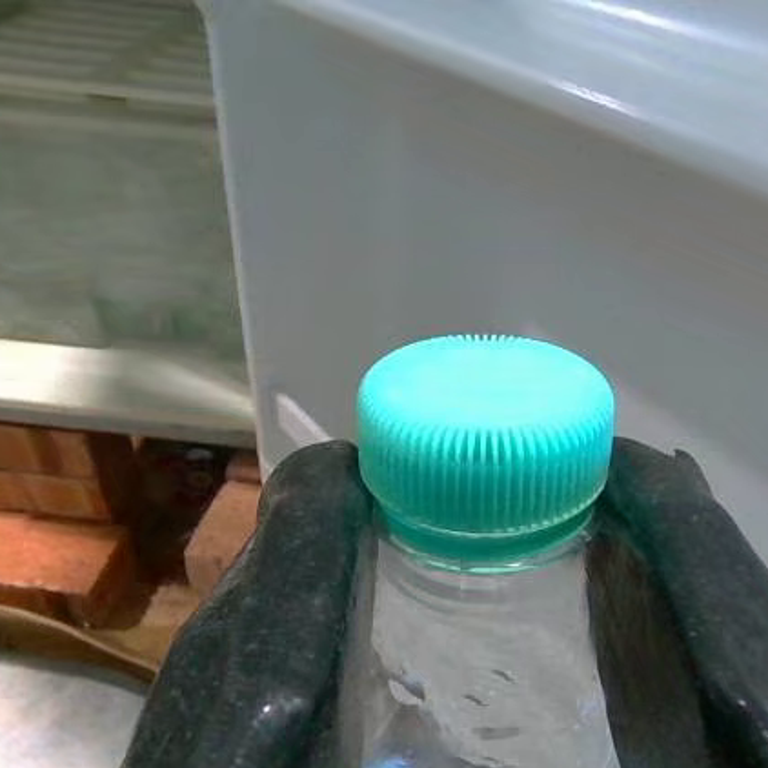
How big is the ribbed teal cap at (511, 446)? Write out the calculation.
Actual span ~ 2.8 cm
Opposite edges: (359, 446), (610, 446)
Span in pixels = 610 - 359 = 251 px
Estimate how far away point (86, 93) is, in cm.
55.4
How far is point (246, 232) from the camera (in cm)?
37.0
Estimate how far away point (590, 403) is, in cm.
7.8
